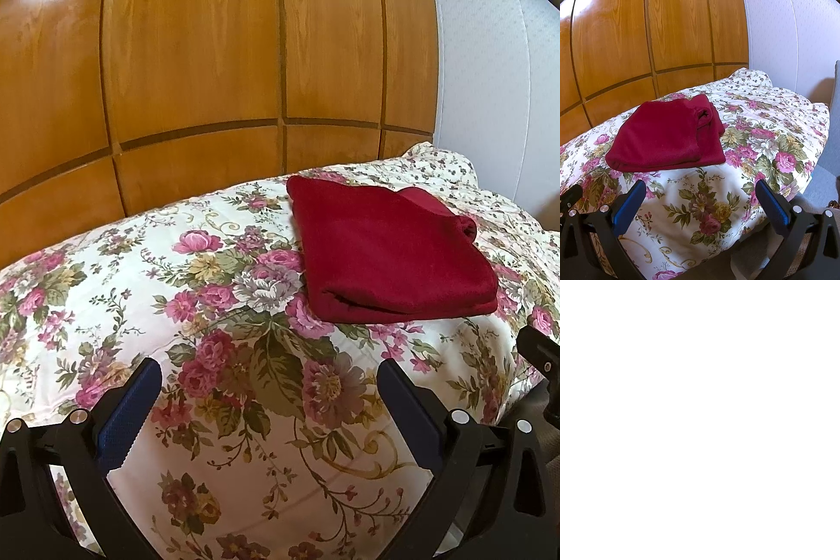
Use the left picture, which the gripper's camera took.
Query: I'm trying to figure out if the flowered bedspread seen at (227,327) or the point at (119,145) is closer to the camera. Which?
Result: That would be the flowered bedspread seen at (227,327).
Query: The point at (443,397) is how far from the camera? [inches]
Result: Depth: 7 in.
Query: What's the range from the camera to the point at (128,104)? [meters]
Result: Estimated at 0.37 m.
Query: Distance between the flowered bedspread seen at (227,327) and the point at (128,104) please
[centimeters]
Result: Best guess: 48 cm.
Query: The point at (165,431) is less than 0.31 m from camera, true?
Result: yes
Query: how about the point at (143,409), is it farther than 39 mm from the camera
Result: yes
